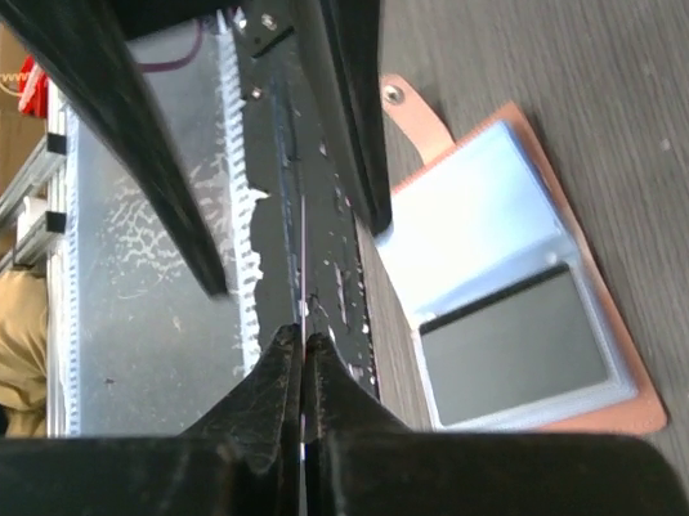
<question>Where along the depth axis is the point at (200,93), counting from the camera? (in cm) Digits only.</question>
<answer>50.4</answer>
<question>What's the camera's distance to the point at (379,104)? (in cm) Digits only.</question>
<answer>12.5</answer>
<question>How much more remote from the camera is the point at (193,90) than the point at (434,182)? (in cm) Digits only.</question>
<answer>21.9</answer>
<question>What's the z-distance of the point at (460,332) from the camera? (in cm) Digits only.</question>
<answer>27.7</answer>
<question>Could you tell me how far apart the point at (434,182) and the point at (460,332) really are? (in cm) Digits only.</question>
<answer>7.8</answer>
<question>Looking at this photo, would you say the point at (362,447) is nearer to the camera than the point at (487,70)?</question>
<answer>yes</answer>
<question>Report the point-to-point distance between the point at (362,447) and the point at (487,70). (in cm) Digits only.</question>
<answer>29.5</answer>
